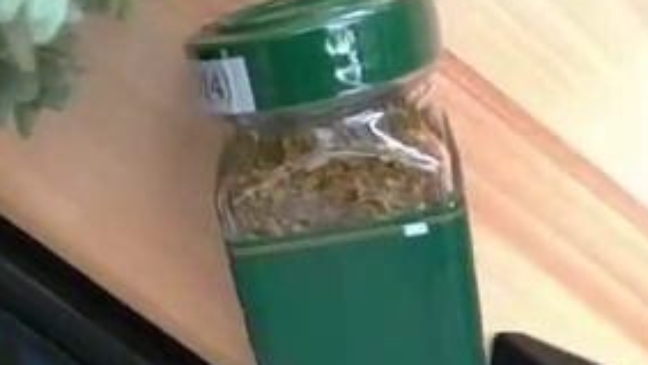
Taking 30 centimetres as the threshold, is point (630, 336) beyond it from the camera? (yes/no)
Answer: no
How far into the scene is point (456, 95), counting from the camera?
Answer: 16.7 centimetres
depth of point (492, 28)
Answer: 16.3 centimetres
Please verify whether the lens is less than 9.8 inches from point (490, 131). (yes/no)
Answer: yes
